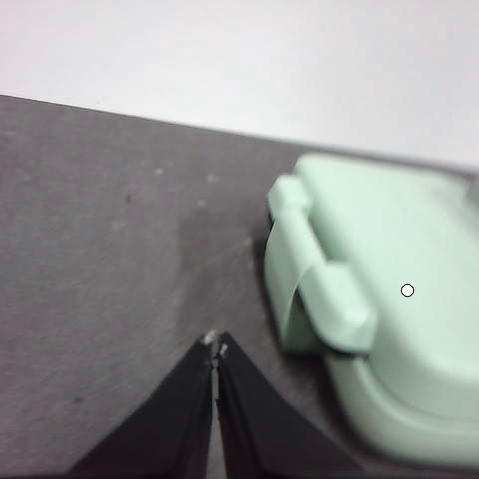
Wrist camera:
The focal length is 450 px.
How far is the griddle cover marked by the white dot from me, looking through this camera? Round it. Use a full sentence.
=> Relative to the camera, the griddle cover marked by the white dot sits at a depth of 0.24 metres.
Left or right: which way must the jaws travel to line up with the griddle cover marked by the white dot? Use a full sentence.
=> Relative to my fingers, the griddle cover marked by the white dot is on my right.
